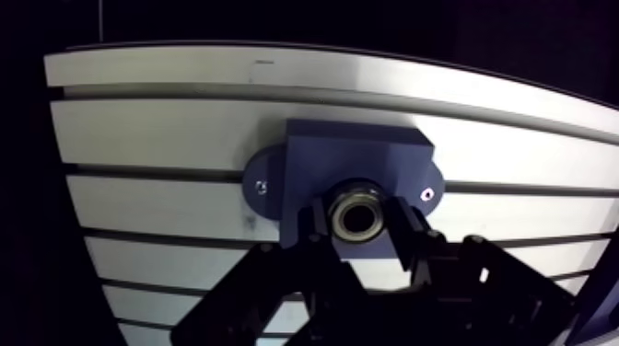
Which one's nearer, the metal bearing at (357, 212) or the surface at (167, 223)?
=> The metal bearing at (357, 212).
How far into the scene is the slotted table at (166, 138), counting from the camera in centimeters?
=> 18.8 cm.
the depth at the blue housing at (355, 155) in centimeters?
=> 17.1 cm.
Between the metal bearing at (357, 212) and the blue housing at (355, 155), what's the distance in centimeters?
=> 2.9 cm.
